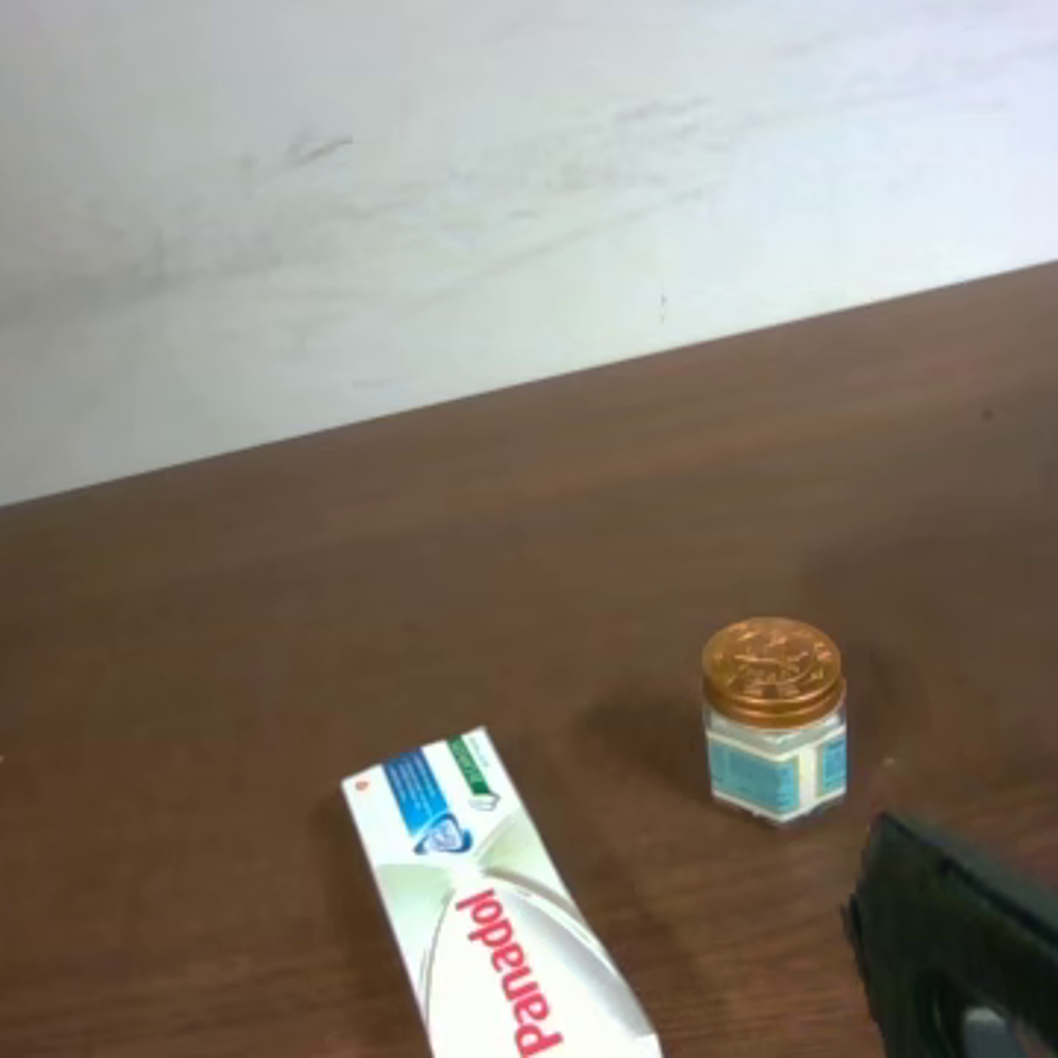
| the small gold-lidded jar @ (768, 659) depth (from camera) | 27.7 cm |
| true width of the small gold-lidded jar @ (768, 659) | 3.9 cm |
| the small gold-lidded jar @ (768, 659) end-to-end length | 6.1 cm |
| the white Panadol box @ (521, 988) distance from lens | 23.4 cm |
| 3D dist the white Panadol box @ (521, 988) to the small gold-lidded jar @ (768, 659) | 11.6 cm |
